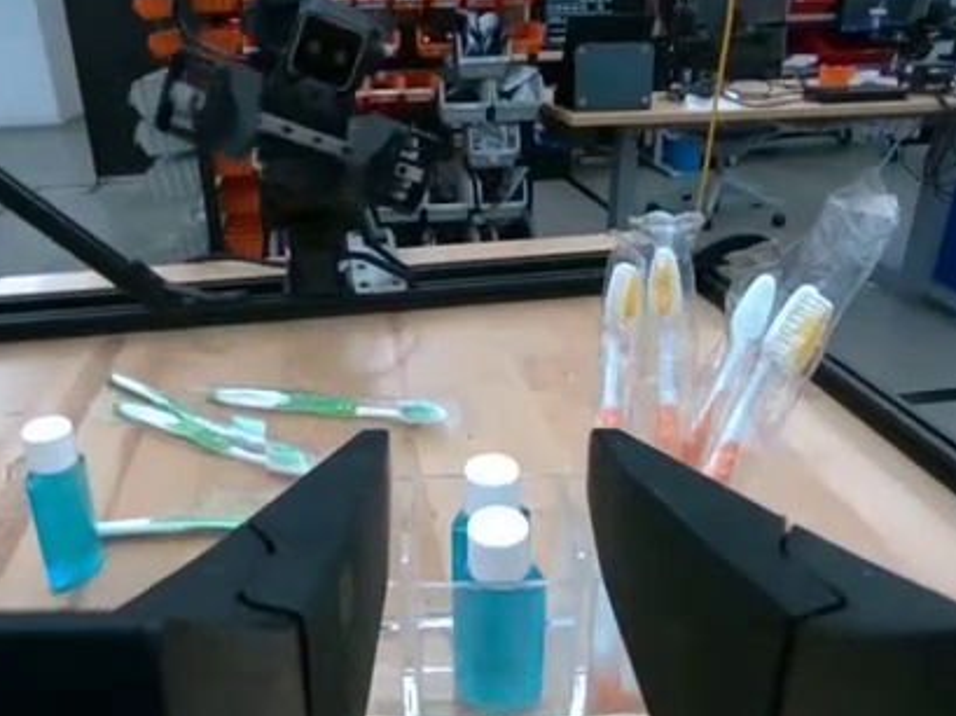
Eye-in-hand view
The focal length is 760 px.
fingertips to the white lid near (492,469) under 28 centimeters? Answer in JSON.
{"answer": true}
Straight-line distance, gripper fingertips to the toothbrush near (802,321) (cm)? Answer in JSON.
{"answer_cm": 22.1}
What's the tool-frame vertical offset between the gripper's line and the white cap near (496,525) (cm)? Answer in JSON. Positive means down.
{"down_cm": 11.3}
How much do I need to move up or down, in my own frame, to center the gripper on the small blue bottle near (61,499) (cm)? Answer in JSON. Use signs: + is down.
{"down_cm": 15.4}
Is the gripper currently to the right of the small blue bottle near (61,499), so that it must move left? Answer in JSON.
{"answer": true}
